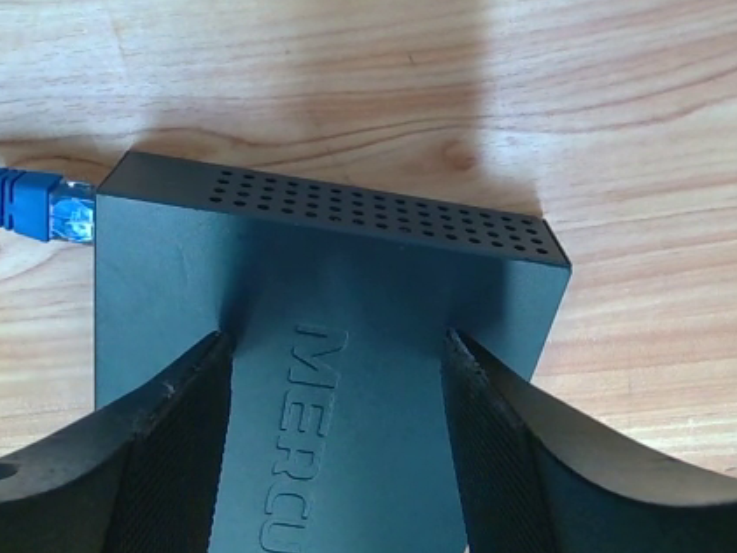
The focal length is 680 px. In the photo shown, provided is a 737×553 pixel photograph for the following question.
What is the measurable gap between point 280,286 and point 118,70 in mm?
59

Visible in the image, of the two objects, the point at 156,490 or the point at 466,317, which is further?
the point at 466,317

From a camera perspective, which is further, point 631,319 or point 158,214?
point 631,319

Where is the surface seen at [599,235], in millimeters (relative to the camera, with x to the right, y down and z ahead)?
(56, -10, 167)

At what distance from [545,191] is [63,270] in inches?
4.73

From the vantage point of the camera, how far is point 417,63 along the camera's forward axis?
0.14 meters

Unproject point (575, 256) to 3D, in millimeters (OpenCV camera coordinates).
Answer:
(51, -5, 170)

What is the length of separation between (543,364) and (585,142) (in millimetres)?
63

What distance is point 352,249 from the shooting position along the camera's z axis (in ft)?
0.46

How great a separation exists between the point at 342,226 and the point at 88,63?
66 millimetres

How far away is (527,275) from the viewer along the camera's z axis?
0.14 metres

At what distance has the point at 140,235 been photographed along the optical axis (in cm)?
13.6

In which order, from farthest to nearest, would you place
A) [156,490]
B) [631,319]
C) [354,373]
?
1. [631,319]
2. [354,373]
3. [156,490]

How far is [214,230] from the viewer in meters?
0.14

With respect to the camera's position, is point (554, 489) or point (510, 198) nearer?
point (554, 489)

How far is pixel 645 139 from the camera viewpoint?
15.5 cm

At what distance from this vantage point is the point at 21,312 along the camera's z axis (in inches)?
6.84

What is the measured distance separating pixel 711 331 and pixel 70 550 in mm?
169

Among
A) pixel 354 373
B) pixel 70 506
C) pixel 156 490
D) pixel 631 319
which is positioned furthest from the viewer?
pixel 631 319

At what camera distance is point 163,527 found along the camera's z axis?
9.2 centimetres

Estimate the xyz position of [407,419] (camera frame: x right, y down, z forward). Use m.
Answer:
(0.009, 0.033, 0.161)

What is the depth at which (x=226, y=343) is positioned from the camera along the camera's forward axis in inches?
5.47

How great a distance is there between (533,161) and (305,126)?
0.05 m
